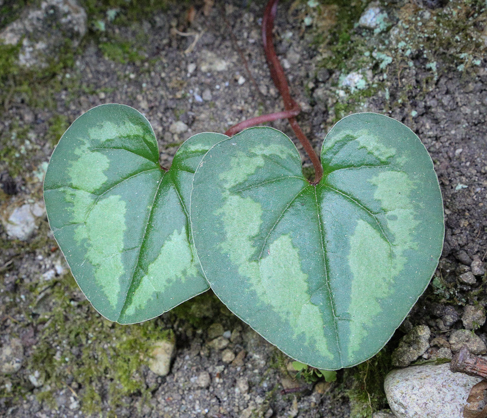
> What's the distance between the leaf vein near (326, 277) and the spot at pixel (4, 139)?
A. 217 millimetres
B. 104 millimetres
B
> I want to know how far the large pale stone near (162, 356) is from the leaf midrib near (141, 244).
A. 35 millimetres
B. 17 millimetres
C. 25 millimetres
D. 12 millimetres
A
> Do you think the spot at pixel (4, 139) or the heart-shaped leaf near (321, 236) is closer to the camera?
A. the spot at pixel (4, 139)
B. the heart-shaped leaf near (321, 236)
B
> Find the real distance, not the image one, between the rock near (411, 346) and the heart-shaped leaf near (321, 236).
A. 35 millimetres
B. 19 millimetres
A
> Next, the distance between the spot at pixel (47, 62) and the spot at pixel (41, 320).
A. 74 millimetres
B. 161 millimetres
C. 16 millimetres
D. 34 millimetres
A
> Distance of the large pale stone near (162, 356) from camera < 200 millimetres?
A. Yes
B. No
A
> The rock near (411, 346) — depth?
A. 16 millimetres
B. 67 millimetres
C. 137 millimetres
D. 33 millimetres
C
